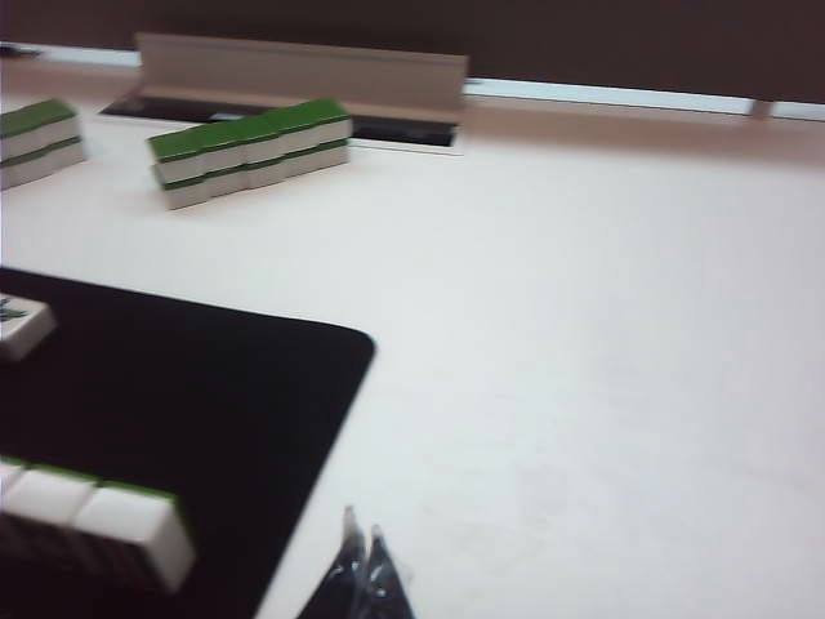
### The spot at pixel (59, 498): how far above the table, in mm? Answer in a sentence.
Its height is 48 mm.

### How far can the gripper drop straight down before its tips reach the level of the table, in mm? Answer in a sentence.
The drop is 160 mm.

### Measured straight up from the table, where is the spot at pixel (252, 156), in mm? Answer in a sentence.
It's 28 mm up.

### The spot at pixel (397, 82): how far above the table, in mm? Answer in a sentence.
It's 26 mm up.

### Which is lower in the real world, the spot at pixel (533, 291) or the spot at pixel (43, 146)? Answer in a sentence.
The spot at pixel (533, 291) is lower.

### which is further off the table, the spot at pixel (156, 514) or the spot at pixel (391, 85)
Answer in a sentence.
The spot at pixel (156, 514) is higher.

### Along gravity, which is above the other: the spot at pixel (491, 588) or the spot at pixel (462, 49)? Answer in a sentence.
The spot at pixel (462, 49) is higher.

